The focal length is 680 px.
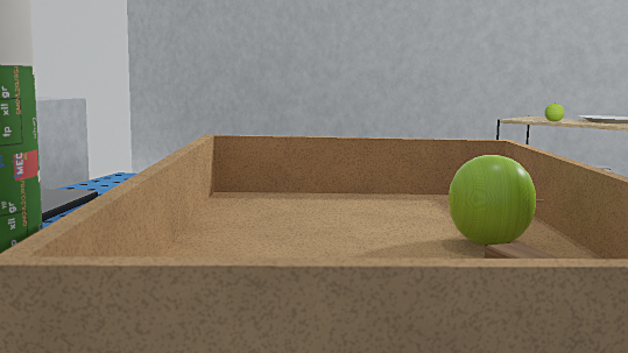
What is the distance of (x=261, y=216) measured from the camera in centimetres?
73.1

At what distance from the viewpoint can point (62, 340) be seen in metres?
0.29

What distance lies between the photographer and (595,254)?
584 mm

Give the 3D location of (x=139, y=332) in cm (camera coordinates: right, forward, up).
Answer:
(-7.3, 28.8, -6.5)

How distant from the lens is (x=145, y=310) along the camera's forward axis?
0.29 metres

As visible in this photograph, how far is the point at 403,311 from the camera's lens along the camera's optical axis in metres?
0.29

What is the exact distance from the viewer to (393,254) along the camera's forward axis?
1.900 ft

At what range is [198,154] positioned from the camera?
747mm

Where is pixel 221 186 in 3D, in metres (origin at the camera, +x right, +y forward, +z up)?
(-0.117, 0.874, -0.014)

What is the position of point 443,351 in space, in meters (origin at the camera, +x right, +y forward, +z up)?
(0.056, 0.291, -0.076)

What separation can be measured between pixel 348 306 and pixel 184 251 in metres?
0.32

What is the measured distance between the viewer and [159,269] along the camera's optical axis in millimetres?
284

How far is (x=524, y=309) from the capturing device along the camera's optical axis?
0.29m
